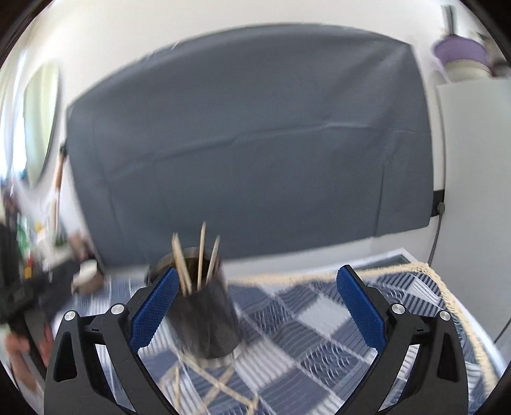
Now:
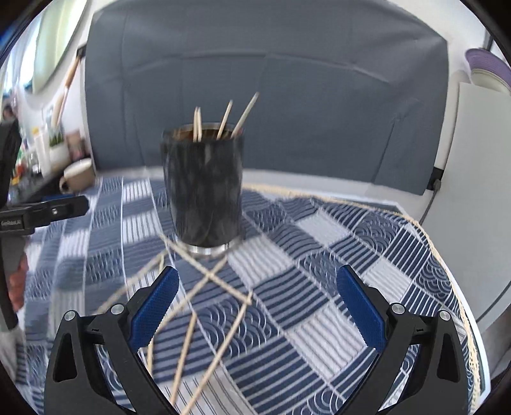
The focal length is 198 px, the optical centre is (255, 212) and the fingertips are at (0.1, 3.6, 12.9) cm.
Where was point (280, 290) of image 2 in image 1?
[284, 391]
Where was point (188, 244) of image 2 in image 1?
[197, 355]
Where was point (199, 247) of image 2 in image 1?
[207, 359]
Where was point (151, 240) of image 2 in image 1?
[164, 353]
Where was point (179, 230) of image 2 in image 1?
[184, 343]
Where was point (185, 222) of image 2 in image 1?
[185, 336]
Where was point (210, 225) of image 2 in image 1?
[209, 337]
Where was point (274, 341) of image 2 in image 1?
out of view
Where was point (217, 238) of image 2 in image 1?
[221, 348]
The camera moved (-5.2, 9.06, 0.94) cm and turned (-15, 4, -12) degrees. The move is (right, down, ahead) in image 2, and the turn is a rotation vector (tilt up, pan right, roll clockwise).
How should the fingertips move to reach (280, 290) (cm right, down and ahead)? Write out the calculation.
Same point in image 1: (284, 391)
Lens distortion: too large to triangulate
Estimated depth ≈ 22.6 cm
Right of the camera ≈ 3.1 cm
Down from the camera ≈ 9.5 cm
Offset = (right, down, depth) − fingertips = (3.1, 9.5, 22.6) − (0.1, 3.6, 12.9) = (3.0, 5.9, 9.7) cm
Between the fingers? no
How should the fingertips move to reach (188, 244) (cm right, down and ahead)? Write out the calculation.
Same point in image 1: (197, 355)
Lens distortion: too large to triangulate
Estimated depth ≈ 26.0 cm
Right of the camera ≈ -9.2 cm
Down from the camera ≈ 4.4 cm
Offset = (right, down, depth) − fingertips = (-9.2, 4.4, 26.0) − (0.1, 3.6, 12.9) = (-9.3, 0.8, 13.1) cm
Between the fingers? no
